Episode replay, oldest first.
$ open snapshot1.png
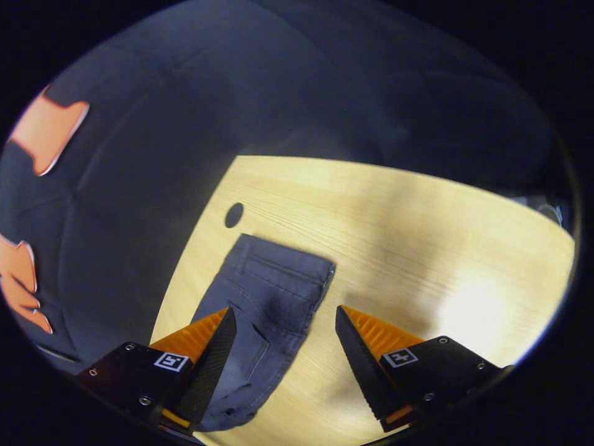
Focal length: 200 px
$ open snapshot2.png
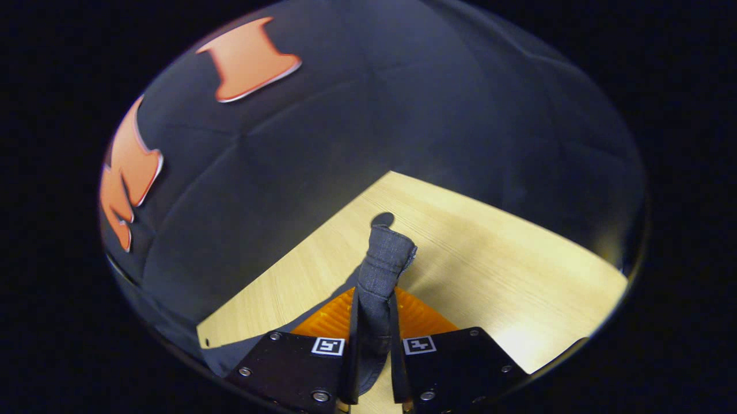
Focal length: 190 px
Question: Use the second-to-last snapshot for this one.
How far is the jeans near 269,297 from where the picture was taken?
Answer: That's 22.3cm.

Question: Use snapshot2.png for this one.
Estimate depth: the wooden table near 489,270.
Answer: Estimated at 20.3cm.

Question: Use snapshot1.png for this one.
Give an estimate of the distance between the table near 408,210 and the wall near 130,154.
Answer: Approximately 46.8cm.

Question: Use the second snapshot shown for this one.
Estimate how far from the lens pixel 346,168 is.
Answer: It's about 44.1cm away.

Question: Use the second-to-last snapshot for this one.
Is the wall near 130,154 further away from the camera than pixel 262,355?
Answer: yes

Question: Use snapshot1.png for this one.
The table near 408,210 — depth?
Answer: The table near 408,210 sits about 18.6cm away.

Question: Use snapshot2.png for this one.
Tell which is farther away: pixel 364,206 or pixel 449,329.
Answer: Looks like pixel 364,206.

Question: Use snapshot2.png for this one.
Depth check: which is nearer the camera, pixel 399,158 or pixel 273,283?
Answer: Pixel 273,283, by the look of it.

